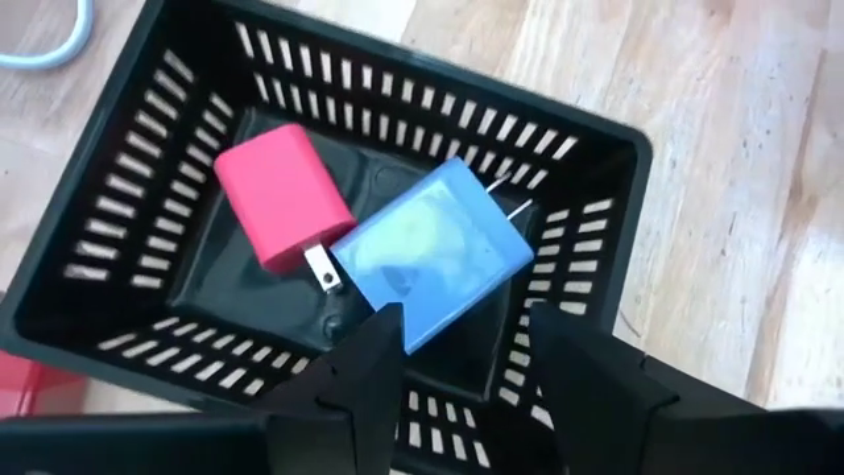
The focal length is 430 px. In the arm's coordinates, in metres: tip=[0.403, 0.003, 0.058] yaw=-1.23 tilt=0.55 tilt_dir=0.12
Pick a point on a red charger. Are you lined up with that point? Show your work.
Red charger: pixel (288, 205)
Going straight down, the gripper lands at: (444, 318)
Error right in the image: about -0.052 m
Error up in the image: about 0.036 m
Image right, in the arm's axes = (cos(yaw), sin(yaw)) = (cos(-1.23), sin(-1.23)) = (0.334, -0.942)
Image up, in the arm's axes = (-sin(yaw), cos(yaw)) = (0.942, 0.334)
Move = error right * image right + error up * image up = -0.052 * (0.334, -0.942) + 0.036 * (0.942, 0.334) = (0.017, 0.061) m
New position = tip + move = (0.403, 0.003) + (0.017, 0.061) = (0.420, 0.064) m
Length of the move = sqrt(0.017^2 + 0.061^2) = 0.063 m
Lined up (within 0.02 m)? 0.063 >= 0.02, so no
